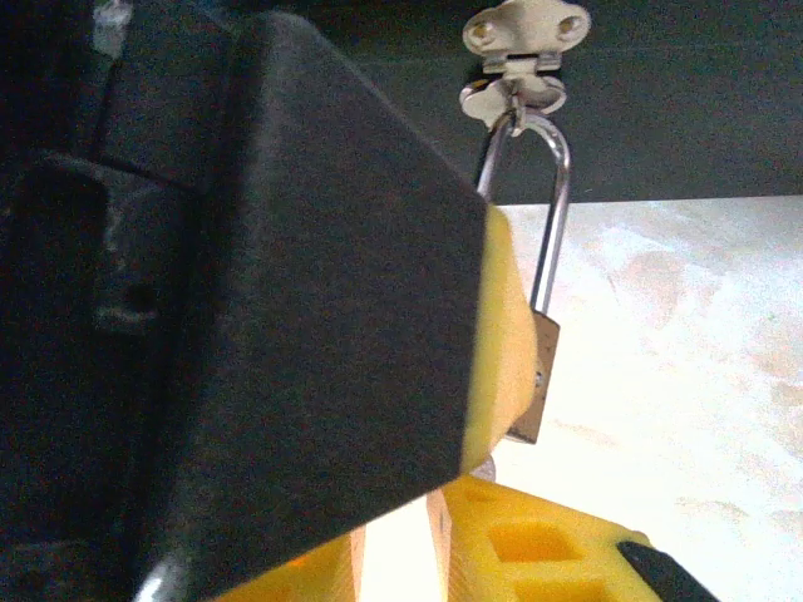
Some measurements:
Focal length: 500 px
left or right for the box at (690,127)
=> right
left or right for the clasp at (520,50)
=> right
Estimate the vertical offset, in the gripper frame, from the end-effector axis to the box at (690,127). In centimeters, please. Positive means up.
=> 5.9
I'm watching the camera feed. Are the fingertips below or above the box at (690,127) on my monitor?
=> below
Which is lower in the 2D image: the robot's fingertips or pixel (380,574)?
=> pixel (380,574)
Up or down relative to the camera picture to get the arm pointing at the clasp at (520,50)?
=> up
